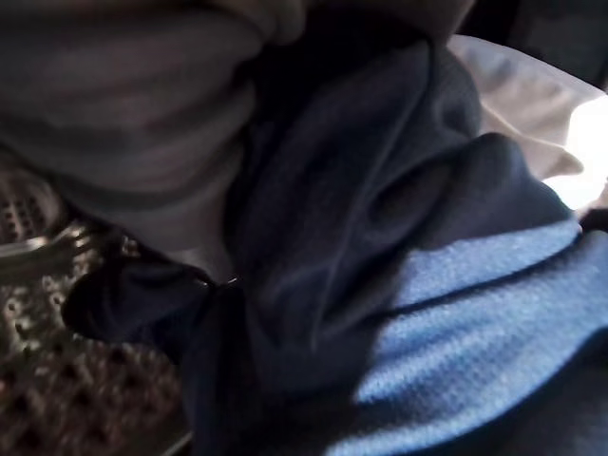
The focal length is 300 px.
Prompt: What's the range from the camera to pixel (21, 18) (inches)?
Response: 2.4 inches.

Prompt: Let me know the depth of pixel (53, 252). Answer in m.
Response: 0.380 metres.

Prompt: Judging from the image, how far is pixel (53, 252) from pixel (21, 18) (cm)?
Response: 40.5 centimetres.

